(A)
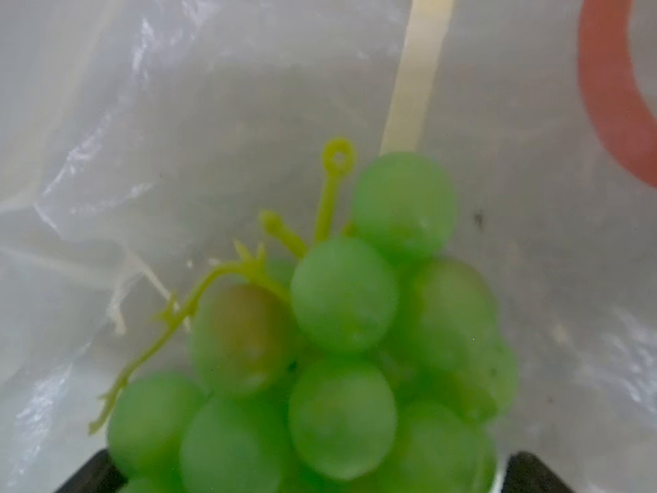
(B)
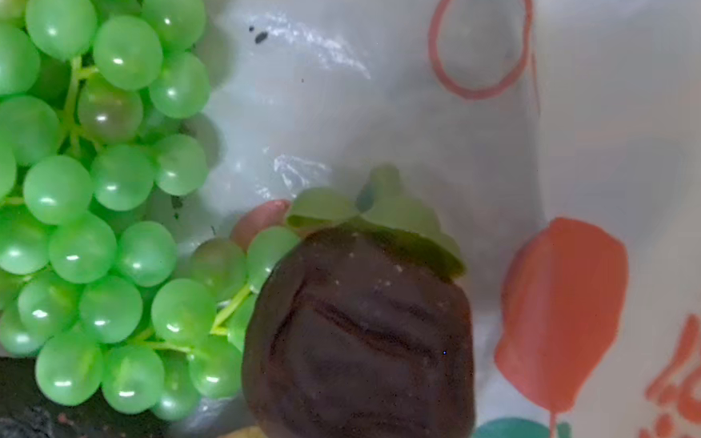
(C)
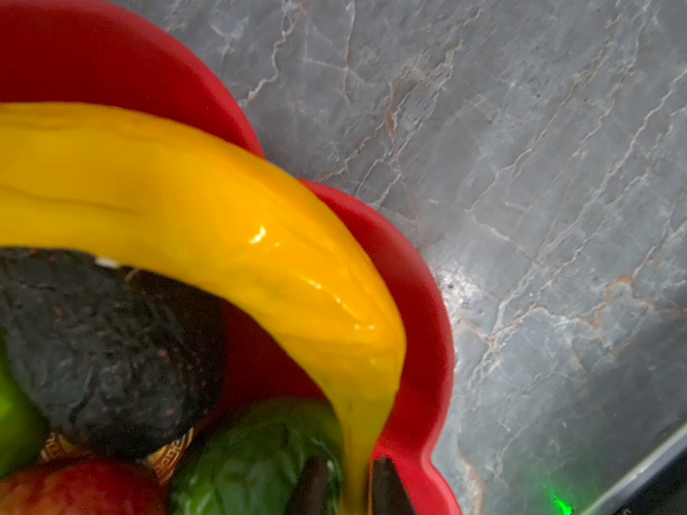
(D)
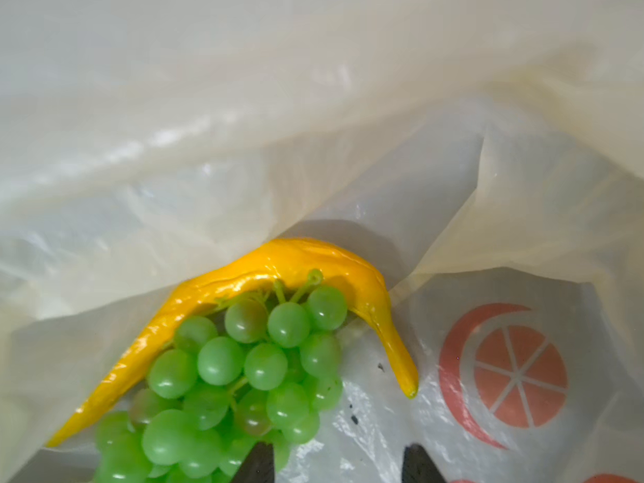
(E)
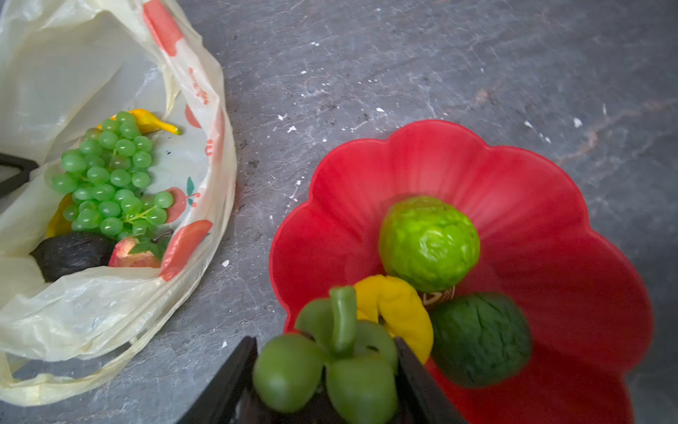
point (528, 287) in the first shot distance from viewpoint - 0.112 m
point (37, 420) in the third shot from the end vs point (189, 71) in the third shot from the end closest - point (189, 71) in the third shot from the end
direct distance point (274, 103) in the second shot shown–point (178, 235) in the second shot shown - 0.053 m
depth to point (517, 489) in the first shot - 0.092 m
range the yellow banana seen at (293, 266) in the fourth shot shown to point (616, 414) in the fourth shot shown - 0.166 m
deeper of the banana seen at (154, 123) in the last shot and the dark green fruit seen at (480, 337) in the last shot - the banana
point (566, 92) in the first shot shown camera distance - 0.105 m
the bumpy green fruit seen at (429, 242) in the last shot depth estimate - 0.163 m
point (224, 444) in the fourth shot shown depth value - 0.143 m
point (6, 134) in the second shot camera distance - 0.128 m
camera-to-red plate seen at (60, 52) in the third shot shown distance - 0.091 m
